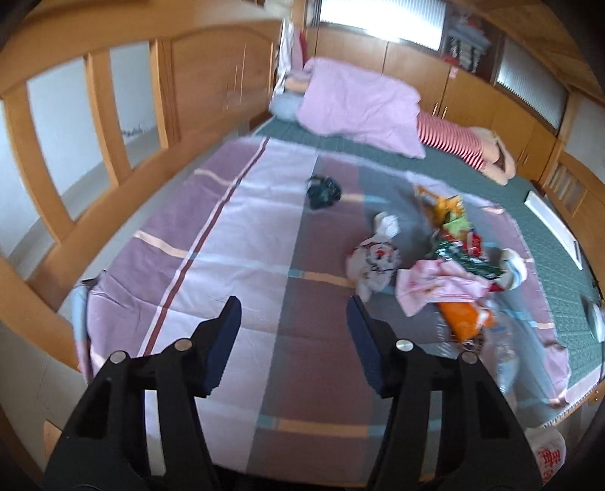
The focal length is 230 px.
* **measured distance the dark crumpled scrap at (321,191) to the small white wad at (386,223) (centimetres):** 12.5
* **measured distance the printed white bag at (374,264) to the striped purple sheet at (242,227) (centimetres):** 21.8
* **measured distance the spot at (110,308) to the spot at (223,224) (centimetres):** 22.9
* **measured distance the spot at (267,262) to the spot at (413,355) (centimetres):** 28.1
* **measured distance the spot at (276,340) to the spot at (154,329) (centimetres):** 15.6
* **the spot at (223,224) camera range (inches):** 15.0
